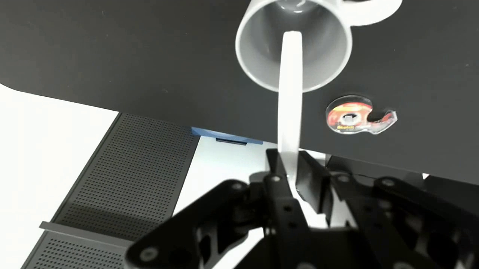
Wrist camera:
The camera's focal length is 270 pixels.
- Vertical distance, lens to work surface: 31.5 centimetres
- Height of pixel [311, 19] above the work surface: 5.7 centimetres
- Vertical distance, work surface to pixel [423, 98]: 0.0 centimetres
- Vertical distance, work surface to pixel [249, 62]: 12.4 centimetres
